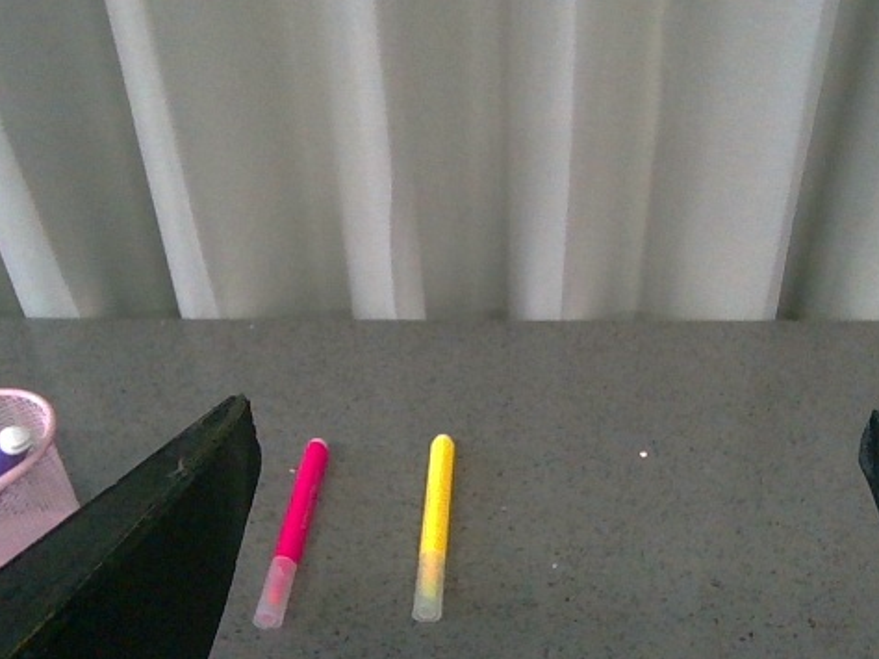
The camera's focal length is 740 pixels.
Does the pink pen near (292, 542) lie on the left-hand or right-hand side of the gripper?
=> Left
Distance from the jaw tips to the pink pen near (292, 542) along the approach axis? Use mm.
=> Approximately 211 millimetres
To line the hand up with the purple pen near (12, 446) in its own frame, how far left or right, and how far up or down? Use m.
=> Left 0.266 metres, down 0.217 metres
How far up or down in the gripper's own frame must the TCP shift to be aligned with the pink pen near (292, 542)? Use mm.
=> Down 290 millimetres
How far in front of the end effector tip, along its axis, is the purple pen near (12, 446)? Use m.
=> Approximately 0.214 metres
